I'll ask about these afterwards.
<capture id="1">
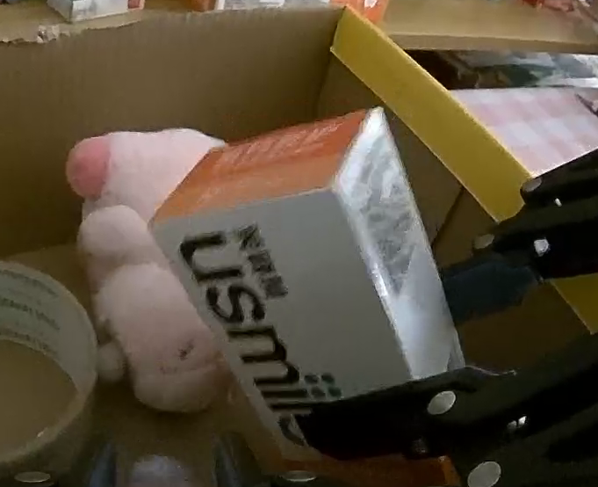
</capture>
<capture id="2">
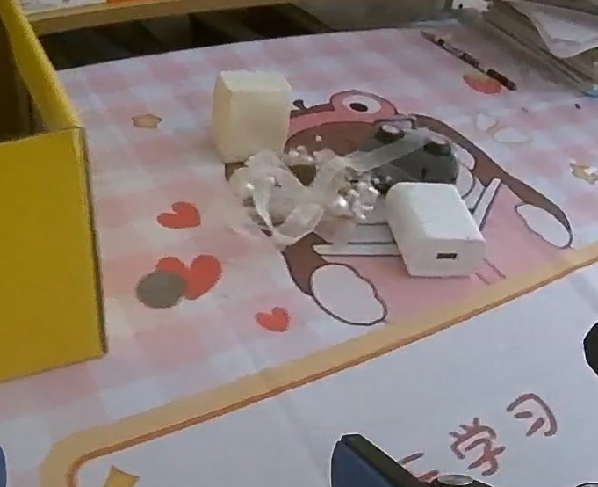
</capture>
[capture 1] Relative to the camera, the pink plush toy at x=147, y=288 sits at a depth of 8.6 inches.
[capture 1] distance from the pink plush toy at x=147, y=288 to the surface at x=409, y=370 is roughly 4.0 inches
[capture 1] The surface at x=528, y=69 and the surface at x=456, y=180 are 21.3 inches apart.
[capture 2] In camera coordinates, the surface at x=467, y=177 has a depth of 17.5 inches.
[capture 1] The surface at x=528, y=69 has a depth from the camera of 28.1 inches.
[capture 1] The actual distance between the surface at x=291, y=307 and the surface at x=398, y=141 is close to 5.3 inches.
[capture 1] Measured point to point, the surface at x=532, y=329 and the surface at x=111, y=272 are 6.0 inches apart.
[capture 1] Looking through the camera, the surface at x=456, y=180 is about 9.7 inches away.
